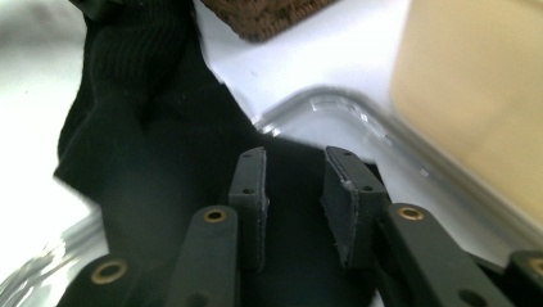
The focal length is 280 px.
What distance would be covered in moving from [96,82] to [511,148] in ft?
0.597

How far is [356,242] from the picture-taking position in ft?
0.241

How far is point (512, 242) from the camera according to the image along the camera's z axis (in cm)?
10.8

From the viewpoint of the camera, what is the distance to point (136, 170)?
105mm

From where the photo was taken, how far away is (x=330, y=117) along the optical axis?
0.147 meters

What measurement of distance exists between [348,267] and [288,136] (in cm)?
7.8

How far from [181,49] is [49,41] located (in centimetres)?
11.9

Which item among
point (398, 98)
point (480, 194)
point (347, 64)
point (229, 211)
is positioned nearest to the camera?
point (229, 211)

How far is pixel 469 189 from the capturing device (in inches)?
4.66

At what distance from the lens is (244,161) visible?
8.9cm

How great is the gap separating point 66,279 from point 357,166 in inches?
5.00

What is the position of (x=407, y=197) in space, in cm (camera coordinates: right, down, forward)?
(6.0, 1.9, 12.2)

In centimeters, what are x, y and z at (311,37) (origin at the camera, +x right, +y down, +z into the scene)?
(2.6, -7.6, 18.2)

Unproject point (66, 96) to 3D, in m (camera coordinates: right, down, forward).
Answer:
(-0.133, -0.037, 0.179)

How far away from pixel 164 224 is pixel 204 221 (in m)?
0.035

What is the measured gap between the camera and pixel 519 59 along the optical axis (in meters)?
0.081

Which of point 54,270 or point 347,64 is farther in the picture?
point 347,64

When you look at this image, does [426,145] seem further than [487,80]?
Yes

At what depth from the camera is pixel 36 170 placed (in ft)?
0.495

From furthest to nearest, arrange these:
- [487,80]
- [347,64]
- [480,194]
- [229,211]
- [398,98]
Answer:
[347,64] > [398,98] > [480,194] > [487,80] > [229,211]

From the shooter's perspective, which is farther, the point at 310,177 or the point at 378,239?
the point at 310,177

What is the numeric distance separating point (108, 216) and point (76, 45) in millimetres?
173

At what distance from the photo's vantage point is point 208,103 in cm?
15.0
